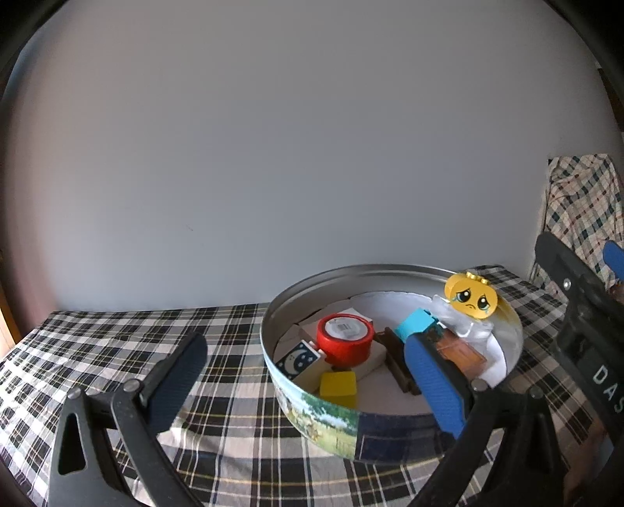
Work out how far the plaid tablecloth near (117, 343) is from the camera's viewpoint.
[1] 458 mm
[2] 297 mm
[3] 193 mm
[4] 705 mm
2
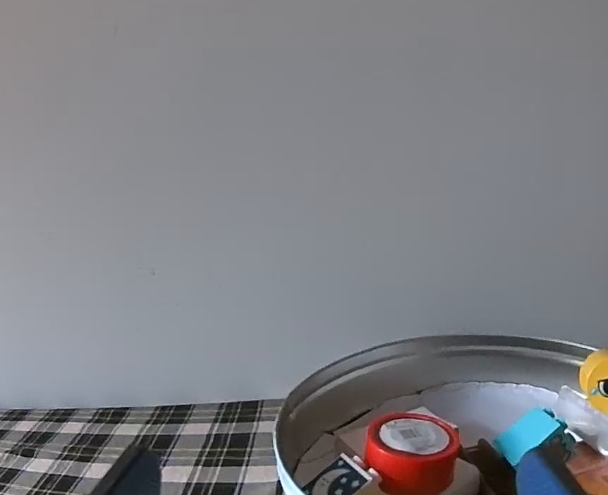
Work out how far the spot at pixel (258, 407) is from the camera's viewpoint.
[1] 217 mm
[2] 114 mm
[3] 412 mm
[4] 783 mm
3
